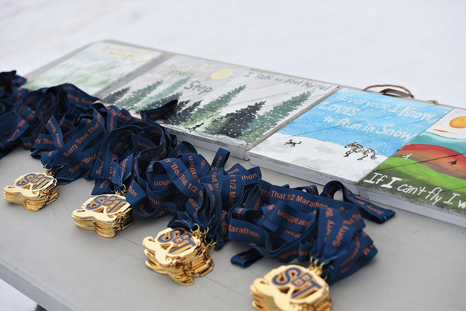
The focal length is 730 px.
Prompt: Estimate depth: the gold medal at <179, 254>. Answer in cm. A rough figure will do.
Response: 76 cm.

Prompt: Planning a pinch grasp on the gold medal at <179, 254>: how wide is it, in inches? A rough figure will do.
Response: 3 in.

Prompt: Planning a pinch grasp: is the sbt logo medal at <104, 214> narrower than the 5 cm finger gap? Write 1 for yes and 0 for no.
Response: 0

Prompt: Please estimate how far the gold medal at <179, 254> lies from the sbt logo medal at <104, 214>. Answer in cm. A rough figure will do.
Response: 12 cm.

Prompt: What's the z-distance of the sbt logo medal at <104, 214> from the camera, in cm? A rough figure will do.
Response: 84 cm.

